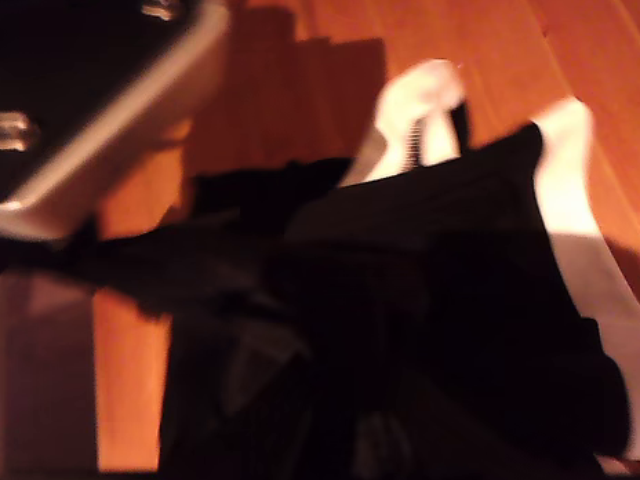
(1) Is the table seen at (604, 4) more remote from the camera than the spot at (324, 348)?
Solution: Yes.
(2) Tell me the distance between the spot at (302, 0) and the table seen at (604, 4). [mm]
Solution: Around 204 millimeters.
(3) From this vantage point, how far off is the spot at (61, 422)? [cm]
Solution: It's 38.3 centimeters away.
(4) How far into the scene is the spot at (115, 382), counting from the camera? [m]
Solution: Depth: 0.381 meters.
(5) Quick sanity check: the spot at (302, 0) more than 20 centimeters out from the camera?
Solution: Yes.
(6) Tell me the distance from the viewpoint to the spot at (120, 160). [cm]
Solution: 13.1 centimeters.
